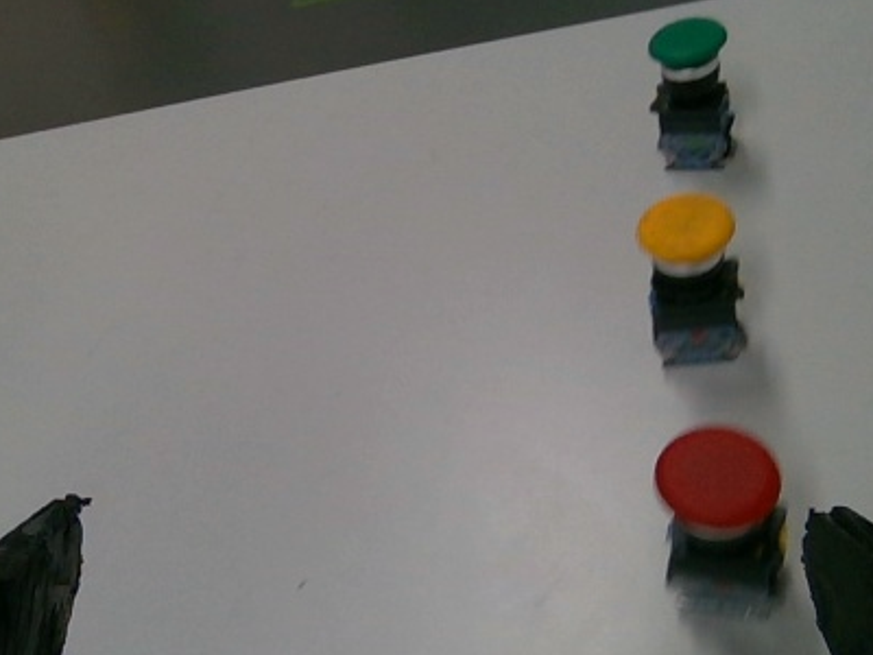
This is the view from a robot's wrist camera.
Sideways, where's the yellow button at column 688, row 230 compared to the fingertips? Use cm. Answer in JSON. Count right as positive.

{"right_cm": 12.8}

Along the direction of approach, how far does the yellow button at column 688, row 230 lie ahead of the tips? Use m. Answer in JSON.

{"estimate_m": 0.261}

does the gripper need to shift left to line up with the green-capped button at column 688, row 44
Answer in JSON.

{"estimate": false}

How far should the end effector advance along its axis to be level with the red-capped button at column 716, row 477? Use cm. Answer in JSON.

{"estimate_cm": 14.7}

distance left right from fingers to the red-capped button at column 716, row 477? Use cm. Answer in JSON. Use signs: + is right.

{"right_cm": 10.8}

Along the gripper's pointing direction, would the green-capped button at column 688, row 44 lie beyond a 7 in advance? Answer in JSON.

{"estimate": true}

